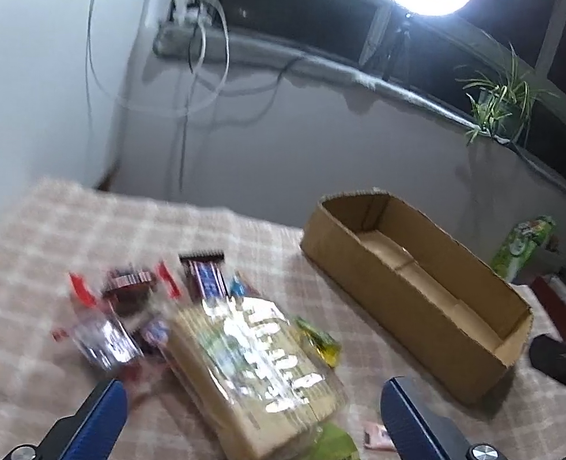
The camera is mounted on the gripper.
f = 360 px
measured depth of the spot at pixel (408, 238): 46.7 cm
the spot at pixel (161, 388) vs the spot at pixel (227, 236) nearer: the spot at pixel (161, 388)
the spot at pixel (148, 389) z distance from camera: 20.4 cm
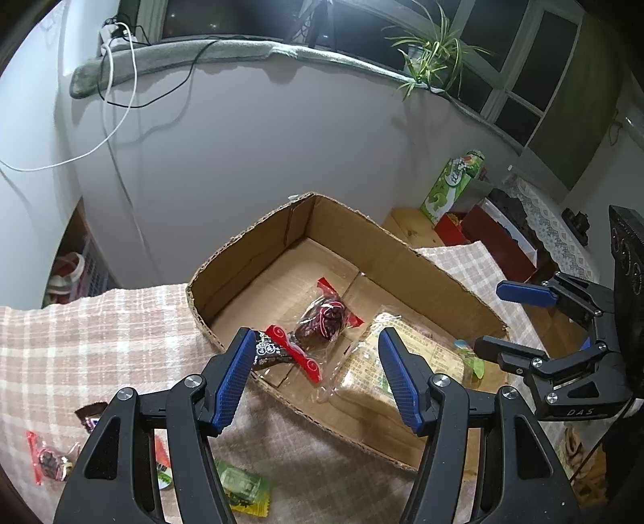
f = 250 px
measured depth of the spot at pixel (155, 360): 16.1 cm
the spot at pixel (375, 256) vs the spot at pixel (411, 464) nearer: the spot at pixel (411, 464)
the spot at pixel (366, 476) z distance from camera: 14.5 cm
